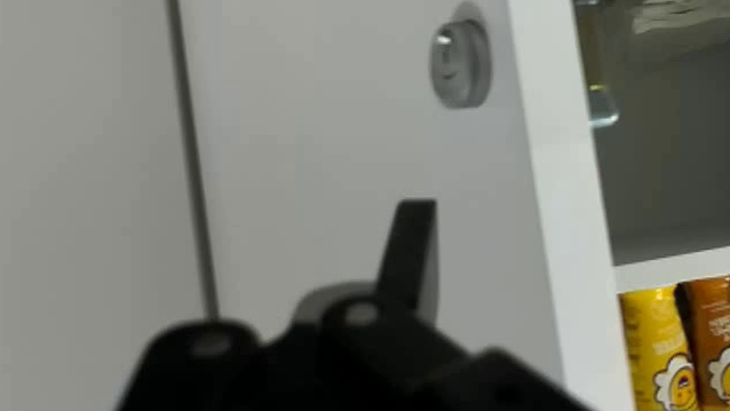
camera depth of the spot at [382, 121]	10.7 in
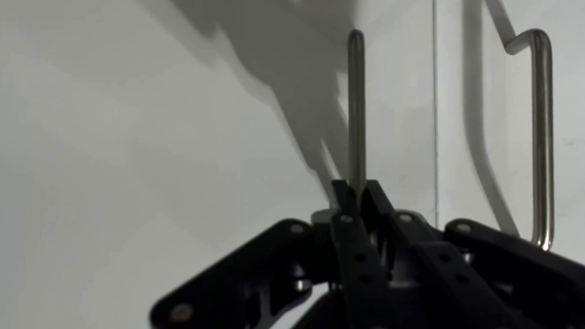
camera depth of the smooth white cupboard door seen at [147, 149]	8.2 in
